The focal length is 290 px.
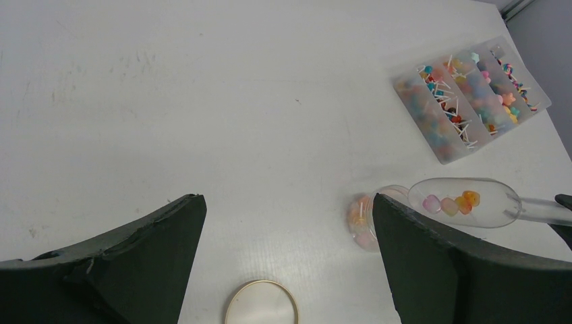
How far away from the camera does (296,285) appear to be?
0.364 metres

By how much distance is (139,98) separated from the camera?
38.2cm

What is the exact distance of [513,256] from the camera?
0.072 metres

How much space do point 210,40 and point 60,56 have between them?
19.5 cm

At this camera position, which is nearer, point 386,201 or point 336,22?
point 386,201

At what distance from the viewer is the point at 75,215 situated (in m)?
0.317

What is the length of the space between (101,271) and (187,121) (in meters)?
0.344

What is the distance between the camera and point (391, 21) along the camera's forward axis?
593mm

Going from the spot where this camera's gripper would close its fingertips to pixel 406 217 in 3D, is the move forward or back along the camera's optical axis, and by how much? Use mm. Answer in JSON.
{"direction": "back", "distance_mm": 42}

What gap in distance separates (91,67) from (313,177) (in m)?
0.328

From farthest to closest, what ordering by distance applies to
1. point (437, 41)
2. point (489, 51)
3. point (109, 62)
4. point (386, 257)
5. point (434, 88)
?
1. point (437, 41)
2. point (489, 51)
3. point (434, 88)
4. point (109, 62)
5. point (386, 257)

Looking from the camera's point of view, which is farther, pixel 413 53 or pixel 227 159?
pixel 413 53

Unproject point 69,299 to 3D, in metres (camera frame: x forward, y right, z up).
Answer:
(0.060, -0.046, -0.028)

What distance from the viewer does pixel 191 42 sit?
434mm

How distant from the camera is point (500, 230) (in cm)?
49.7

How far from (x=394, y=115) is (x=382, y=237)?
41.8cm

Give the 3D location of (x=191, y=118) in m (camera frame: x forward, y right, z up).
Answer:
(0.394, -0.134, 0.063)

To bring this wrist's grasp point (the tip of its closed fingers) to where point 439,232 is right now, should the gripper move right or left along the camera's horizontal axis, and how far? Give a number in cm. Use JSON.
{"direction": "right", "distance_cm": 4.9}

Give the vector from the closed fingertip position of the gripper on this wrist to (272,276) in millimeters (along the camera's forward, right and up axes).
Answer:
(210, -20, -118)

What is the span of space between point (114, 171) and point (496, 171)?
62.7 centimetres

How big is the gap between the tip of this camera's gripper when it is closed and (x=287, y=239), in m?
0.243

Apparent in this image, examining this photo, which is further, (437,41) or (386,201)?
(437,41)

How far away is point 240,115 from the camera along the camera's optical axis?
1.370 feet

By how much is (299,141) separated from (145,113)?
21.1cm

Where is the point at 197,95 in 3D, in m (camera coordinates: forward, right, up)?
(0.408, -0.129, 0.097)

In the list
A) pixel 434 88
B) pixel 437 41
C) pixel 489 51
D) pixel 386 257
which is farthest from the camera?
pixel 437 41

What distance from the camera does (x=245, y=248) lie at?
36.0 cm
